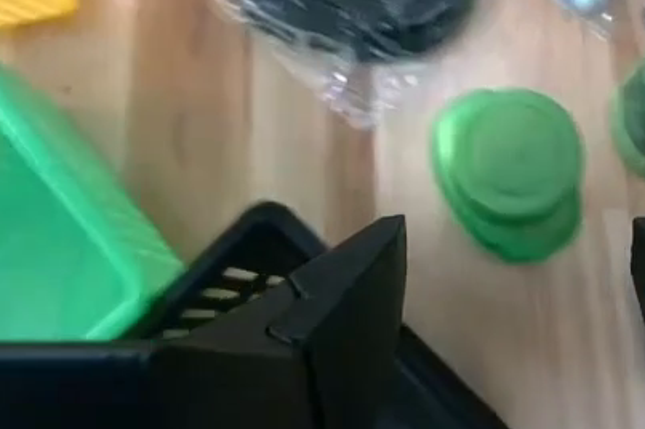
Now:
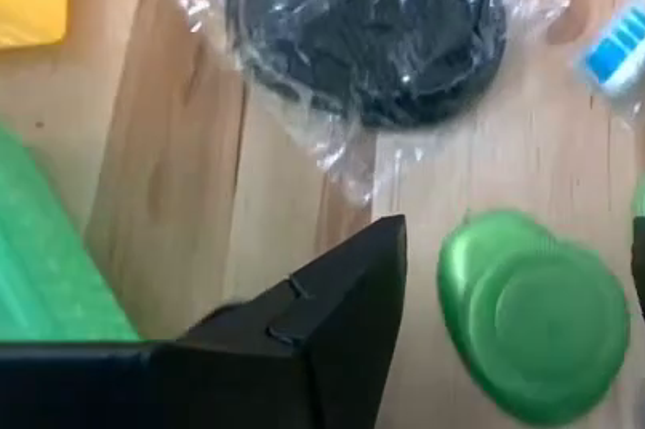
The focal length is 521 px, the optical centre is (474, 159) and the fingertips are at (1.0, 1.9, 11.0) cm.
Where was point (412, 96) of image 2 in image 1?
[400, 29]
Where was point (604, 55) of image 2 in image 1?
out of view
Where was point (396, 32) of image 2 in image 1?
out of view
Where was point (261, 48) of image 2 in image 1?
out of view
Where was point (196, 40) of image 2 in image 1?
out of view
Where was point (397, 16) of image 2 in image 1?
out of view
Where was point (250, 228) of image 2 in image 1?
[266, 159]
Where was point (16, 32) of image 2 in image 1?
[36, 5]
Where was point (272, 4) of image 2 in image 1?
out of view
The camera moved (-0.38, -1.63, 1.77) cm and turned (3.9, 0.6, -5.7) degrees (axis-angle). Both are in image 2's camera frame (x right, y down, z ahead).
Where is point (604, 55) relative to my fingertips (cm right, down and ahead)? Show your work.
Match in image 1: out of view, so can't triangulate
Depth ≈ 17.3 cm
Right of the camera = (x - centre x) * depth / focal length = (604 - 474) * 17.3 / 521 = 4.3 cm
Down from the camera = (y - centre y) * depth / focal length = (55 - 159) * 17.3 / 521 = -3.5 cm
Offset = (right, down, depth) - fingertips = (4.3, -3.5, 17.3) - (1.0, 1.9, 11.0) = (3.3, -5.4, 6.3) cm
Between the fingers? no
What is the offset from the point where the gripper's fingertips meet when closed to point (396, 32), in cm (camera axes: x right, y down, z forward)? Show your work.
Match in image 1: out of view, so can't triangulate
Depth ≈ 17.0 cm
Right of the camera = (x - centre x) * depth / focal length = (396 - 474) * 17.0 / 521 = -2.5 cm
Down from the camera = (y - centre y) * depth / focal length = (32 - 159) * 17.0 / 521 = -4.1 cm
Offset = (right, down, depth) - fingertips = (-2.5, -4.1, 17.0) - (1.0, 1.9, 11.0) = (-3.5, -6.0, 6.0) cm
Between the fingers? no
